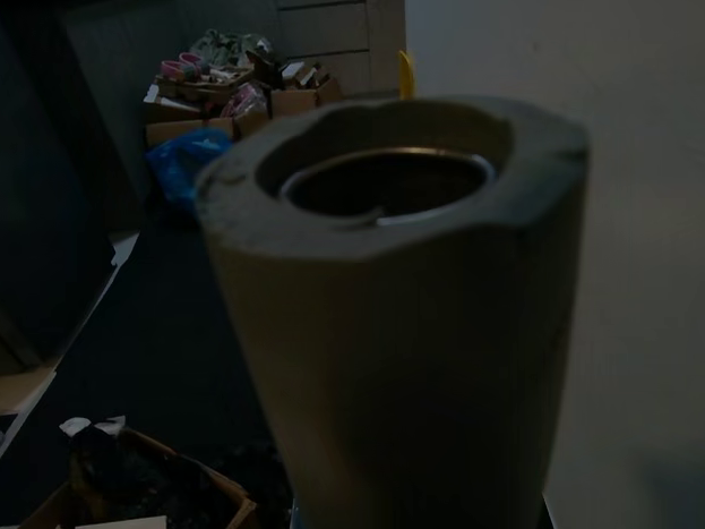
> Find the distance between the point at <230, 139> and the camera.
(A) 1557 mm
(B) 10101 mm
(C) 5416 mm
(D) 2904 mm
A
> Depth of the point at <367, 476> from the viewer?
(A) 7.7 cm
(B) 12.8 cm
A
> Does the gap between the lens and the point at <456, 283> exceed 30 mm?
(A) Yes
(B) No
A
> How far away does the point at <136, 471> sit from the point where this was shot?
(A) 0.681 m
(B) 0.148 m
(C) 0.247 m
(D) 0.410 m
A
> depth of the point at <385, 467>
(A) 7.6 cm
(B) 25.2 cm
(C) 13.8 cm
A
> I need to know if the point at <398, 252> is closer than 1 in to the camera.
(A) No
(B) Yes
A
